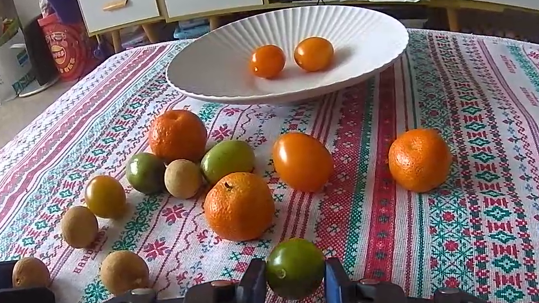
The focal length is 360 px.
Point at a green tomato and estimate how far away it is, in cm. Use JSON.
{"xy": [295, 267], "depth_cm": 12.9}
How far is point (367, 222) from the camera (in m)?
0.194
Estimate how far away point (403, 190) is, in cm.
20.9
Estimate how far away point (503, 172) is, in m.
0.209
